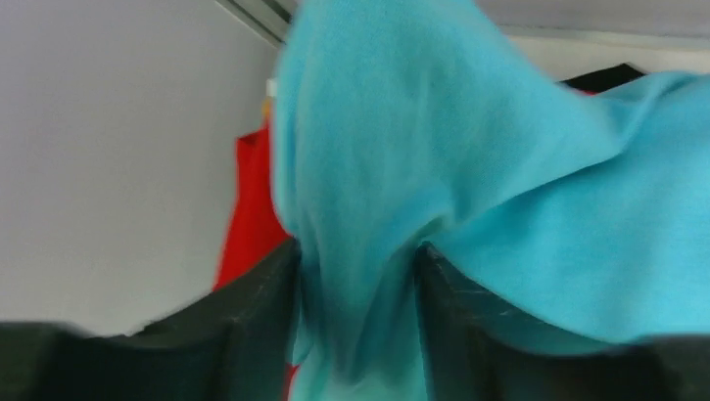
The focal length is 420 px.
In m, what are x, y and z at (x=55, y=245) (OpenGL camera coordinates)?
(-0.178, -0.026, -0.249)

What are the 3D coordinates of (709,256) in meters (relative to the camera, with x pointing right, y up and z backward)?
(0.119, -0.019, -0.141)

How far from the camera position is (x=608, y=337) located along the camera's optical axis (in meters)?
0.15

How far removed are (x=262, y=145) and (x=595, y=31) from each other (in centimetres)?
22.7

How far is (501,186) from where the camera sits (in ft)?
0.44

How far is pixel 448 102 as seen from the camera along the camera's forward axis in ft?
0.41

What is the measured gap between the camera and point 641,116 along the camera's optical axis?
0.490 ft

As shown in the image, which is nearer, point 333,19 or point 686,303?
point 333,19

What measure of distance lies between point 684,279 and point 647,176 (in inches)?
1.44

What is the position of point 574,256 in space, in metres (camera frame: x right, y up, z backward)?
(0.077, -0.020, -0.147)

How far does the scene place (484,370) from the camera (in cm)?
6.7

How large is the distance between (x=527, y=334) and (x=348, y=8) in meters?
0.09

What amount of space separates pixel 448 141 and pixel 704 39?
9.13 inches

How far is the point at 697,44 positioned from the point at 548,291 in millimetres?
216

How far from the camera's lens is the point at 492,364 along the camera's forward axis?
0.06 meters

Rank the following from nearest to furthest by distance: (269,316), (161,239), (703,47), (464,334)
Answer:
(464,334)
(269,316)
(703,47)
(161,239)

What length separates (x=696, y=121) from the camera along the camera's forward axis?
145 millimetres

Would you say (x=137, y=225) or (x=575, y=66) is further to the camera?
(x=137, y=225)

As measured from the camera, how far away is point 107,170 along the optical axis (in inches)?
10.58

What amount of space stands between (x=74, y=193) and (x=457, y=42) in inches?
9.54

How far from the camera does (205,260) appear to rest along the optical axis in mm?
368

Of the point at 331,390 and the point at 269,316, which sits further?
the point at 331,390

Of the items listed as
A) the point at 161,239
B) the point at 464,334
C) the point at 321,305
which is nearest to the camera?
the point at 464,334
